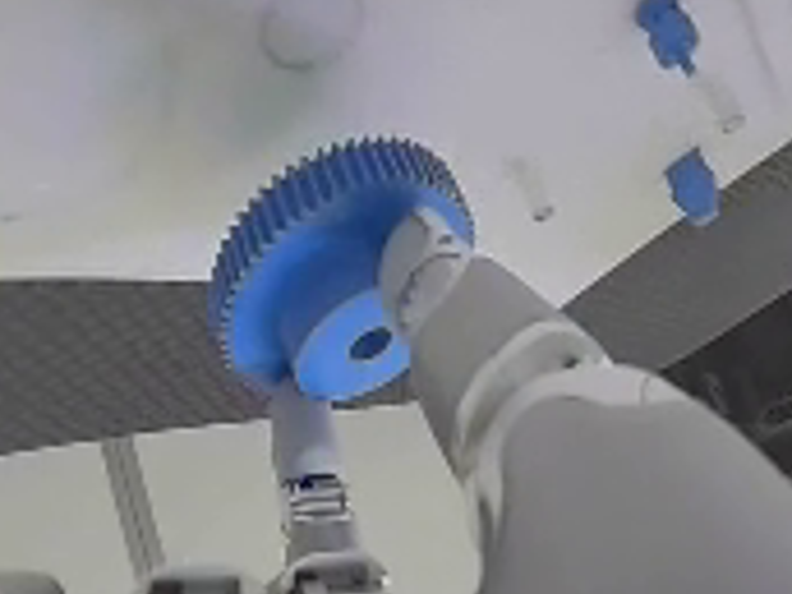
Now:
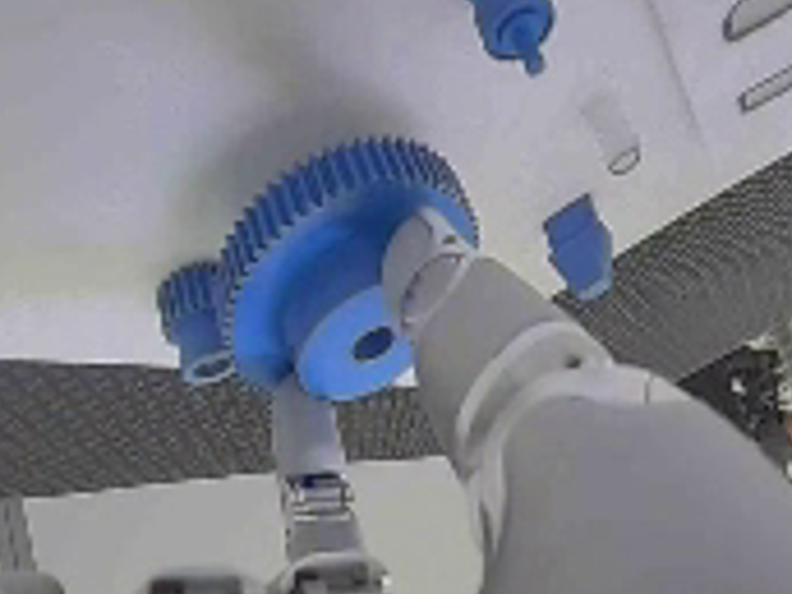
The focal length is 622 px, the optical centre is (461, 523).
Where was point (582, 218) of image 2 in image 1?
[694, 165]
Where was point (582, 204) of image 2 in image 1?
[693, 156]
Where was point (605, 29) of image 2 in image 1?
[720, 39]
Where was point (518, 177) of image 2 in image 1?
[653, 139]
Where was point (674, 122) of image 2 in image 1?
[764, 92]
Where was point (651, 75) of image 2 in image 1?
[747, 62]
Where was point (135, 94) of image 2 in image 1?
[437, 90]
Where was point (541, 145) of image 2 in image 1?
[671, 115]
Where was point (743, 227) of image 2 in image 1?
out of view
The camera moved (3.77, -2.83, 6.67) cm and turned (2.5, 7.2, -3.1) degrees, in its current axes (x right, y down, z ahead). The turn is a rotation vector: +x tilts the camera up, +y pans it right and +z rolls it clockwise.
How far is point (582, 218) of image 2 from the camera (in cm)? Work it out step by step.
Match in image 1: (694, 165)
Lens distortion: too large to triangulate
Estimated depth ≈ 19.5 cm
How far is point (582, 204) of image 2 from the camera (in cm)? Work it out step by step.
Match in image 1: (693, 156)
Lens distortion: too large to triangulate
Estimated depth ≈ 19.6 cm
